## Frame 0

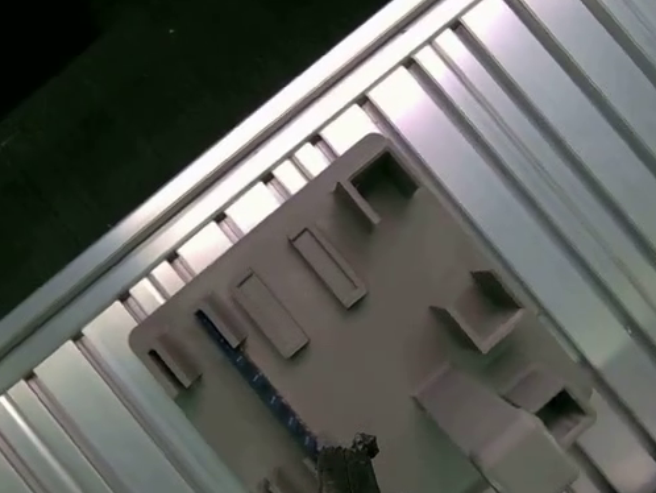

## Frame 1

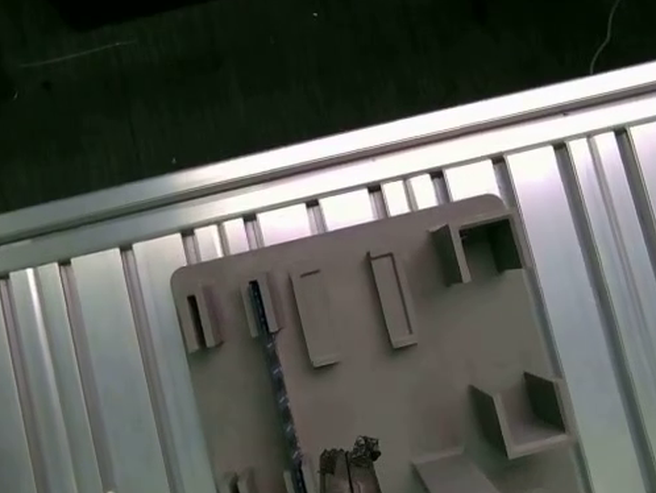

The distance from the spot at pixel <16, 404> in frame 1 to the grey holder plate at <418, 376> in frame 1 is 24.5 centimetres.
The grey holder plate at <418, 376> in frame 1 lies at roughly 31.0 centimetres from the camera.
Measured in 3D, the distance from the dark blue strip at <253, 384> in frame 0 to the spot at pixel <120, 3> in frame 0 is 114.8 centimetres.
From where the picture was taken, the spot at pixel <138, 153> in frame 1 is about 113.1 centimetres away.
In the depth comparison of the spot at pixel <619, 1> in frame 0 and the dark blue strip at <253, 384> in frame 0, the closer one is the dark blue strip at <253, 384> in frame 0.
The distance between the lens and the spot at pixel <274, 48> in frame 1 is 116.7 centimetres.
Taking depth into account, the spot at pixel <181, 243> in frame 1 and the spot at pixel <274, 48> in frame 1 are 95.5 centimetres apart.
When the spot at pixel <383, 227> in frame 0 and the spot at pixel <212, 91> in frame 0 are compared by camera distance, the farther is the spot at pixel <212, 91> in frame 0.
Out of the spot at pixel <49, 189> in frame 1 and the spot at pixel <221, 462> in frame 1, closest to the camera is the spot at pixel <221, 462> in frame 1.
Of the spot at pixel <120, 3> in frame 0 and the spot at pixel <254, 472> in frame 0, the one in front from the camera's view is the spot at pixel <254, 472> in frame 0.
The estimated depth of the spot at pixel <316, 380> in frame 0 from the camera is 32.3 centimetres.
